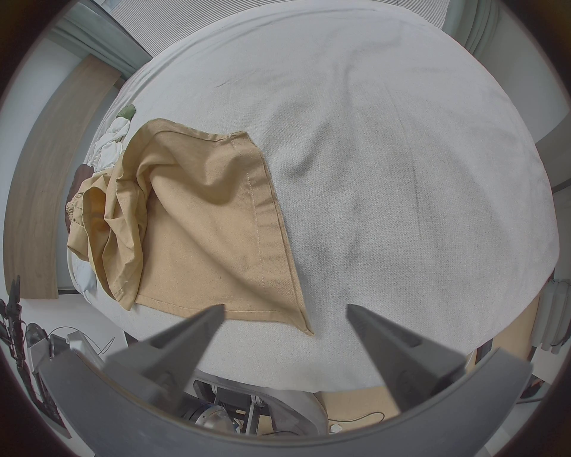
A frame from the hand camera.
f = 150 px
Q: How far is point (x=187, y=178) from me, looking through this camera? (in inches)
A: From the lens, point (x=187, y=178) is about 5.7 in away.
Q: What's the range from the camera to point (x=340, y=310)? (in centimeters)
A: From the viewpoint of this photo, point (x=340, y=310) is 12.4 cm away.
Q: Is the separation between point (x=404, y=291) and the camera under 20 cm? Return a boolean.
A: True
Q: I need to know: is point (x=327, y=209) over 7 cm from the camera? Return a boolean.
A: True
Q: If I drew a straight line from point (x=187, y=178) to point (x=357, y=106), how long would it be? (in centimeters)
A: In the real scene, point (x=187, y=178) and point (x=357, y=106) are separated by 20.5 cm, point to point.
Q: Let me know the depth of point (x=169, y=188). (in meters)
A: The estimated depth of point (x=169, y=188) from the camera is 0.140 m.
